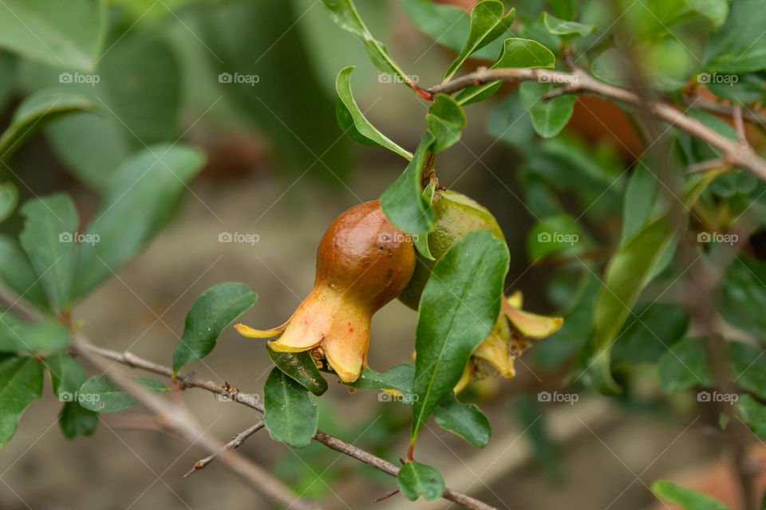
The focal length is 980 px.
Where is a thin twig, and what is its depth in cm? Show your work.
Location: (228, 446)
Endpoints: (183, 476), (263, 423)
Size in pixels = sqrt((263 - 183)**2 + (476 - 423)**2) = 96 px
Actual size ~ 2.5 cm
Distance from the camera = focal length * actual size / size in pixels = 980 * 2.5 / 96 = 25.5 cm
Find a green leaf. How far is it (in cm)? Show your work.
Location: (456, 316)
Endpoints: (412, 439), (487, 230)
Size in pixels = sqrt((487 - 412)**2 + (439 - 230)**2) = 222 px
Actual size ~ 5.9 cm
Distance from the camera = focal length * actual size / size in pixels = 980 * 5.9 / 222 = 26.0 cm
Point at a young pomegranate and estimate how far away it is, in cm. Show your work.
Location: (347, 291)
Endpoints: (312, 353), (387, 219)
Size in pixels = sqrt((387 - 312)**2 + (353 - 219)**2) = 154 px
Actual size ~ 4.1 cm
Distance from the camera = focal length * actual size / size in pixels = 980 * 4.1 / 154 = 26.1 cm
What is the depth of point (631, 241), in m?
0.305
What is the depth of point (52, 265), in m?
0.332
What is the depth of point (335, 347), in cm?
25.8
